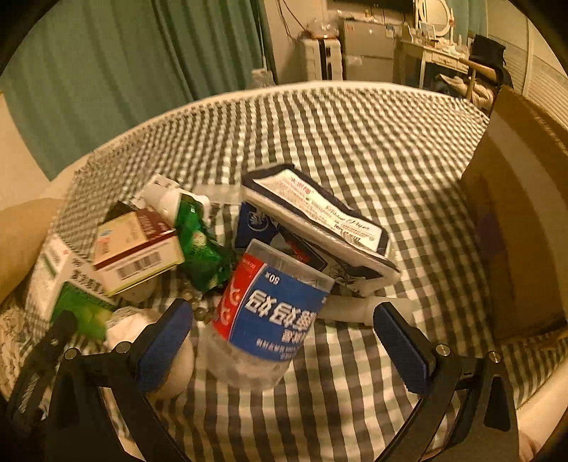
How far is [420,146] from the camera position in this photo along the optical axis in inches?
10.01

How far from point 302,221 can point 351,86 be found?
17.05 inches

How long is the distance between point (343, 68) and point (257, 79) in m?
0.641

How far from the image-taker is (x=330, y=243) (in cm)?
12.4

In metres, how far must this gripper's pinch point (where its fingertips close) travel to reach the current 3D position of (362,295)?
0.065

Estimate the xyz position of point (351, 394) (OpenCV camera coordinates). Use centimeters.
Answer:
(5.0, 11.5, 12.6)

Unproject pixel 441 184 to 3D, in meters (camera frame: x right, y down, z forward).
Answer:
(0.196, -0.067, 0.216)

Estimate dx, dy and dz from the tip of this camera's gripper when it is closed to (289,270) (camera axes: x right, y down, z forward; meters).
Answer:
(0.002, -0.020, -0.017)

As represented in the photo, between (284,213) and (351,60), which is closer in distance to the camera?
(284,213)

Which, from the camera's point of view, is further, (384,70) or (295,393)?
(384,70)

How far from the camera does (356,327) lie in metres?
0.157

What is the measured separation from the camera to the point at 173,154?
326 millimetres

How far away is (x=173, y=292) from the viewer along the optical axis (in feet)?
0.641

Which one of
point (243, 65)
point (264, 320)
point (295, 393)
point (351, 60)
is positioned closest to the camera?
point (264, 320)

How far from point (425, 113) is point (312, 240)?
1.294ft

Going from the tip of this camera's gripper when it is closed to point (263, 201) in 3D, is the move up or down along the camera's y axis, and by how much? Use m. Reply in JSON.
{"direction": "up", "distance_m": 0.058}

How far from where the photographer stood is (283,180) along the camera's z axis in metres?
0.166

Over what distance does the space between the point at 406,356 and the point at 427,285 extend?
0.120m

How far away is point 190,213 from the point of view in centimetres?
18.1

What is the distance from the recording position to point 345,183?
23.8 cm

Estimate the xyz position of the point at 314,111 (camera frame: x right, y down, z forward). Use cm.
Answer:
(5.3, -21.5, 32.5)

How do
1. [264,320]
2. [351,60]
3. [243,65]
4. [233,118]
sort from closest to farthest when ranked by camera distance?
[264,320] < [233,118] < [351,60] < [243,65]

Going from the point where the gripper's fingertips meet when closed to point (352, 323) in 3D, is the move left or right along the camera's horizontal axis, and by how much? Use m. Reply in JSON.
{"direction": "right", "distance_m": 0.054}

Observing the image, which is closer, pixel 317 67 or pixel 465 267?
pixel 465 267

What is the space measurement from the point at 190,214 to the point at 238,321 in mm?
113

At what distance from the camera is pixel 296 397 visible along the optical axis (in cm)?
13.2

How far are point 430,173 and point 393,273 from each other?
0.193 m
